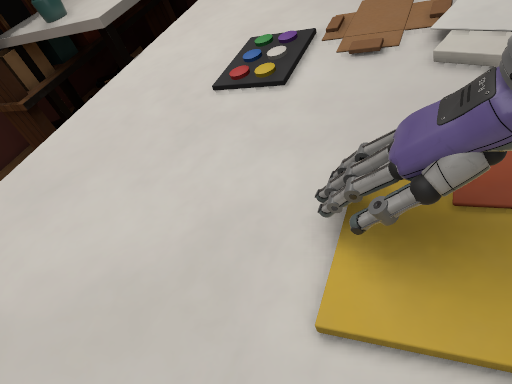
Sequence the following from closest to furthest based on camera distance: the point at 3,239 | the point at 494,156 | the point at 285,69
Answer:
the point at 494,156, the point at 3,239, the point at 285,69

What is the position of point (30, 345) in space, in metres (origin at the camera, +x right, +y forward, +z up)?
(-0.233, 0.408, -0.159)

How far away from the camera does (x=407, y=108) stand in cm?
49.3

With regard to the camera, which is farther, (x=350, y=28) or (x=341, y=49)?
(x=350, y=28)

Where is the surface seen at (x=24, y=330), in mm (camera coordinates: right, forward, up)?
(-250, 426, -149)

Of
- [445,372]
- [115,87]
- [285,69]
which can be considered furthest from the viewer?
[115,87]

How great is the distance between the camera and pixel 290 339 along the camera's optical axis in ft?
1.065

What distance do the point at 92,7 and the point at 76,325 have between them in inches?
60.39

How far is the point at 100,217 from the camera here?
53.1 centimetres

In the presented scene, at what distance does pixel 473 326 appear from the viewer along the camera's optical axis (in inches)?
10.89

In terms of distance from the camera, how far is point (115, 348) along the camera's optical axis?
37.2 cm

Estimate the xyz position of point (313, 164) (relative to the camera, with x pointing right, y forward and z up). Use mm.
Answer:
(69, 472, 33)

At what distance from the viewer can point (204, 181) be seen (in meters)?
0.516

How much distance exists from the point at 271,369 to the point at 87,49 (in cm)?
213.9

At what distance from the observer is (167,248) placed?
44.8 centimetres

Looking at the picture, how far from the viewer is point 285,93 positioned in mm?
613

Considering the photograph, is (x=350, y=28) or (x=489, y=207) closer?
(x=489, y=207)

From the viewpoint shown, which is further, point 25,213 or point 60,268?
point 25,213

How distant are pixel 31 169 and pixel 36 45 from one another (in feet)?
4.836

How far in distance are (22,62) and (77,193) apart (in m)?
1.573

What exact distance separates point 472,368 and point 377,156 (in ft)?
0.541

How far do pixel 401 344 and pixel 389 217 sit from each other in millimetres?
92

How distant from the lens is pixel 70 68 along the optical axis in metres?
1.935
